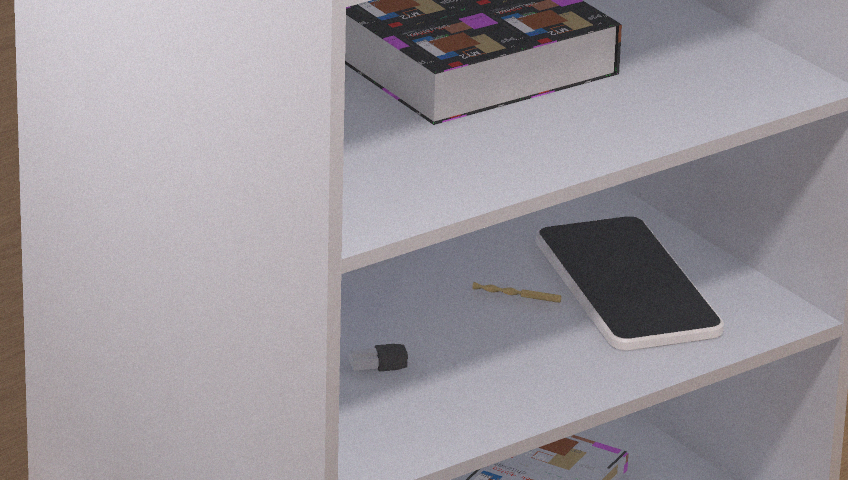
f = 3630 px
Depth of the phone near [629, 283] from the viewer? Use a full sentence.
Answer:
In this image, the depth of the phone near [629, 283] is roughly 2.18 m.
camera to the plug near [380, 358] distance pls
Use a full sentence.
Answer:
The distance between the lens and the plug near [380, 358] is 2.09 m.
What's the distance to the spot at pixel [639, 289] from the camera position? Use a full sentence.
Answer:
In this image, the depth of the spot at pixel [639, 289] is roughly 2.17 m.
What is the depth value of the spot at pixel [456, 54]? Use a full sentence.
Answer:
The distance between the camera and the spot at pixel [456, 54] comes out to 2.04 m.
